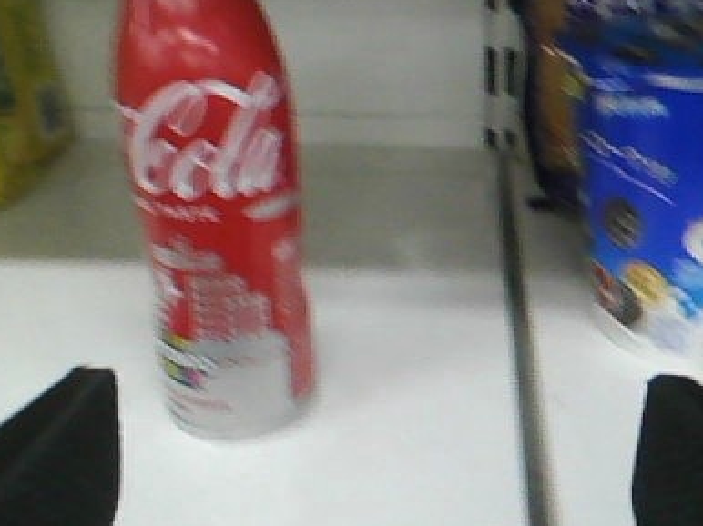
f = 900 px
* **camera depth of the blue snack tub at column 696, row 206:** 29.1 centimetres
* **camera-to-pixel column 315, row 333 distance:** 35.5 centimetres
* **pixel column 567, row 228 vs pixel column 611, row 146 farther:** pixel column 567, row 228
* **camera depth of pixel column 295, row 341:** 29.5 centimetres
* **pixel column 611, row 146 / the blue snack tub at column 696, row 206 distance:** 3.4 centimetres
* **estimated depth of pixel column 689, row 215:** 29.4 centimetres
